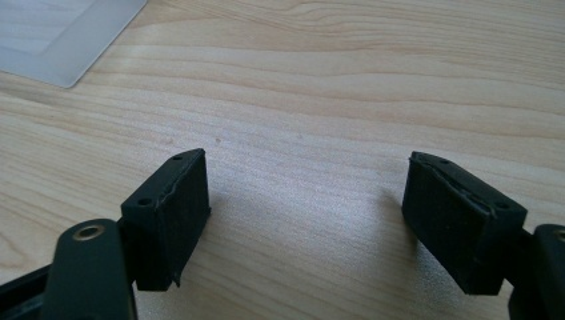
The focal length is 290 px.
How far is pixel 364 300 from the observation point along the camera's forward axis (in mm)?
92

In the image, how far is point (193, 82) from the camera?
134mm

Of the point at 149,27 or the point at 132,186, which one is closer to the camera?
the point at 132,186

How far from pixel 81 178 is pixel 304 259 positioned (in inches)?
3.56

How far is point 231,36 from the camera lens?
14.8 cm

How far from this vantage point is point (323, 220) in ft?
0.342

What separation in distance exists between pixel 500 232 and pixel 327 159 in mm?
64

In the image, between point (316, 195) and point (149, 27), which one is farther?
point (149, 27)

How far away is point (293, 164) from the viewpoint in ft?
0.377

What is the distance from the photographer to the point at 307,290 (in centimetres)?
9.4

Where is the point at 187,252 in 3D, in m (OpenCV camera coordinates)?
(-0.025, 0.024, 0.075)

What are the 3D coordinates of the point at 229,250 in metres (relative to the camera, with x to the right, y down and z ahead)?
(-0.018, 0.031, 0.099)

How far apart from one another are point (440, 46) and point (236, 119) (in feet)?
0.360

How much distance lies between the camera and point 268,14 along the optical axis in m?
0.157

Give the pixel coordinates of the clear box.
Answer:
(60,34)

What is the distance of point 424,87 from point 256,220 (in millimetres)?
98

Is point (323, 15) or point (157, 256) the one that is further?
point (323, 15)

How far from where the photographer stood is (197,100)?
129 mm
